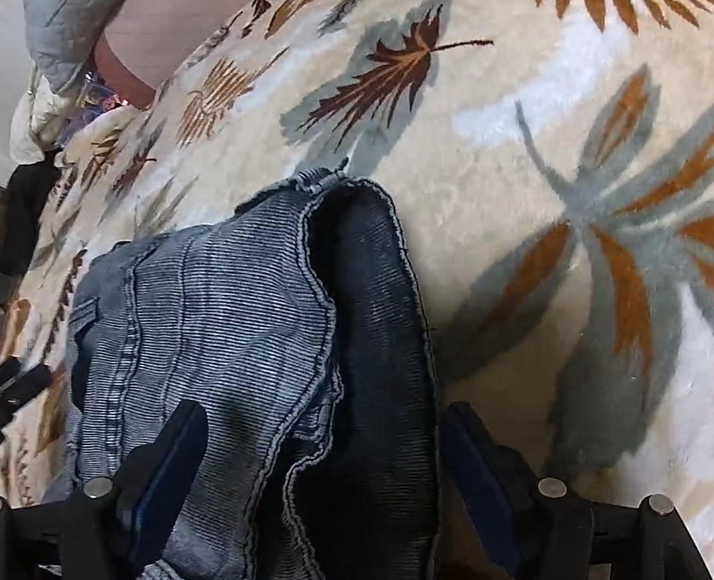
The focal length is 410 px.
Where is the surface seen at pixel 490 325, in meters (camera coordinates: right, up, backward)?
(0.045, -0.012, -0.132)

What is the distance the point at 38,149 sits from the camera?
66.4 centimetres

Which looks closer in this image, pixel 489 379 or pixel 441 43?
pixel 489 379

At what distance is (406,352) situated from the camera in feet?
0.431

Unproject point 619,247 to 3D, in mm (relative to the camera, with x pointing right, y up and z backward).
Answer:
(87, 14, -114)

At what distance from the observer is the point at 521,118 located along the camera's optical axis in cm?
15.7

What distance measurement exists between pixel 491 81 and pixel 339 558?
20.9 cm

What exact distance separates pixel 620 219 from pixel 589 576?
113 mm

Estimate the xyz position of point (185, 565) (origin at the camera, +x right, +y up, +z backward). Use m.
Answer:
(-0.055, -0.093, -0.104)

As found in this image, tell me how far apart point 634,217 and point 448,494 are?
0.110m

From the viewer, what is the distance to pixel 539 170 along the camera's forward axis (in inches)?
5.62

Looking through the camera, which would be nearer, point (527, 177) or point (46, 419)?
point (527, 177)

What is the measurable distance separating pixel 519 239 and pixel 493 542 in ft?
0.334

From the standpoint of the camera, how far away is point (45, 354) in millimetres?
419

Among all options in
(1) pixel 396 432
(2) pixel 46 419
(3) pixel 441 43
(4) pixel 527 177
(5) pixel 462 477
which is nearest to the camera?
(5) pixel 462 477

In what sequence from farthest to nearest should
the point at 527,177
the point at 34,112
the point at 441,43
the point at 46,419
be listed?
the point at 34,112
the point at 46,419
the point at 441,43
the point at 527,177

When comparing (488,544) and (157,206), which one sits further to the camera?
(157,206)

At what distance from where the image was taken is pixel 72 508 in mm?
59

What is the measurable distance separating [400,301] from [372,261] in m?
0.017

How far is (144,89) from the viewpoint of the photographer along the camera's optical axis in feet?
1.945

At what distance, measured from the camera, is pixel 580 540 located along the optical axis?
0.057 metres

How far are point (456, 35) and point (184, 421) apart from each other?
23.7 centimetres

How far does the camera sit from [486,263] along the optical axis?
5.61 inches
